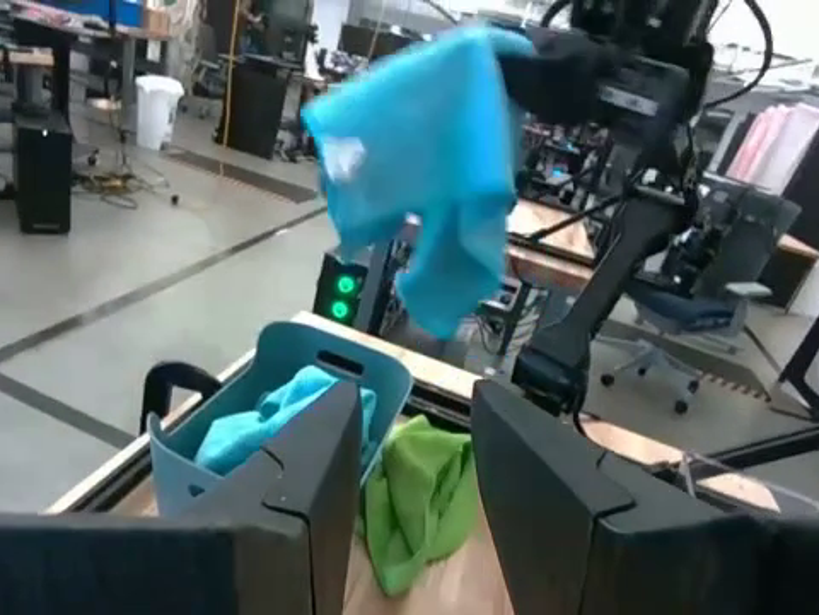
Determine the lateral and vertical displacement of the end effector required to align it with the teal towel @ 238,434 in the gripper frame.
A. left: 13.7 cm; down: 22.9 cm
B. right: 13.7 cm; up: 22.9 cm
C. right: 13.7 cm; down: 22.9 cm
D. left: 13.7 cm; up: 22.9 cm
A. left: 13.7 cm; down: 22.9 cm
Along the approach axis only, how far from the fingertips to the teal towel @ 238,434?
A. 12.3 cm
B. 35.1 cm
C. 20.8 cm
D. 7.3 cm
B. 35.1 cm
